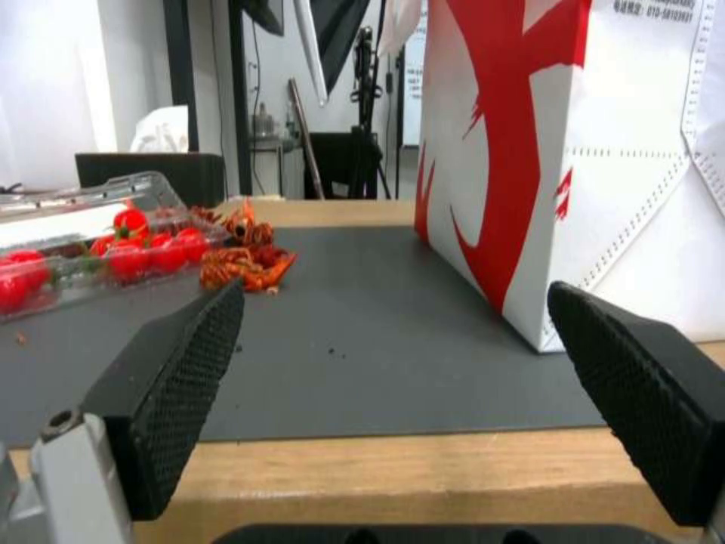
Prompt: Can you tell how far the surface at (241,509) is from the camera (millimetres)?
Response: I'd say 149 millimetres.

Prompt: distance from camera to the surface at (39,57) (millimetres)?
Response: Maybe 658 millimetres.

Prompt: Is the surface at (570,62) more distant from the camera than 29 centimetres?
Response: no

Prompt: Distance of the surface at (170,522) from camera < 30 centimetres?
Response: yes

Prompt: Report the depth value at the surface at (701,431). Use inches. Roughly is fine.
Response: Its depth is about 3 inches.

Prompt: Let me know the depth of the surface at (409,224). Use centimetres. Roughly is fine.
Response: Around 56 centimetres.

